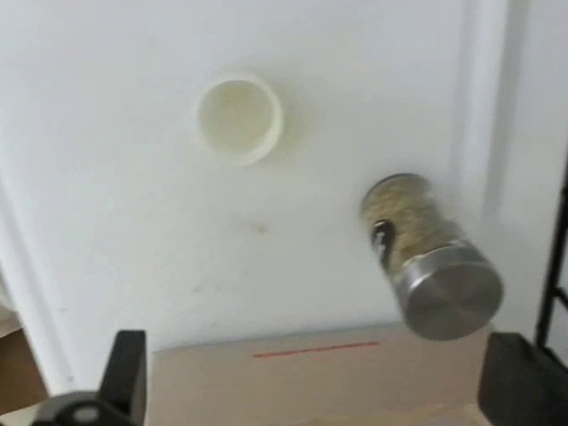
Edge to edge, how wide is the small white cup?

~4.5 centimetres

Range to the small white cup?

~32.4 centimetres

